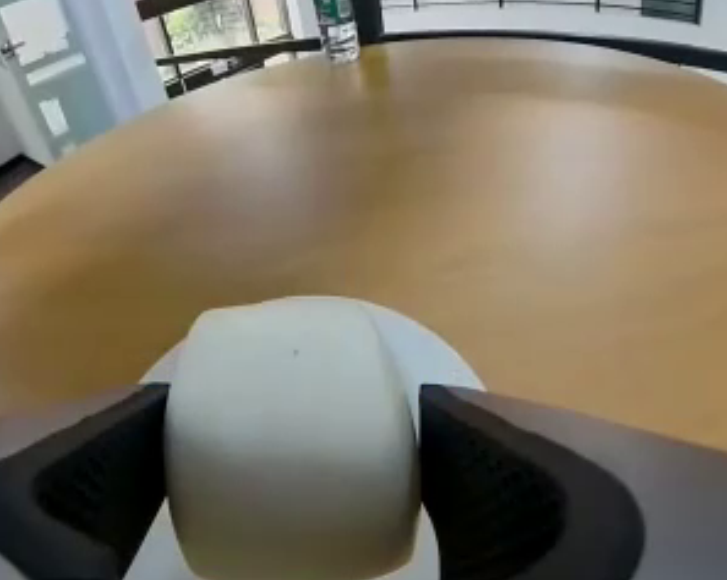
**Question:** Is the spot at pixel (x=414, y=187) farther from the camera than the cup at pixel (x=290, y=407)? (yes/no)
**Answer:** yes

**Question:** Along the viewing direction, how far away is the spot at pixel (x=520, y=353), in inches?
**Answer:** 6.4 inches

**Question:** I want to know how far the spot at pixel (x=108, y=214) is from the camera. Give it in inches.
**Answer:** 11.2 inches

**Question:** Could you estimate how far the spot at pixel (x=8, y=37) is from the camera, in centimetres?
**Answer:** 92.4 centimetres

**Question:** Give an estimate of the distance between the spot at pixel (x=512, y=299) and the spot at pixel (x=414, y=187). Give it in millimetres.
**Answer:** 115 millimetres

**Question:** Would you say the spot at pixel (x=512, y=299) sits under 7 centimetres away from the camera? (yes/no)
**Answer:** no

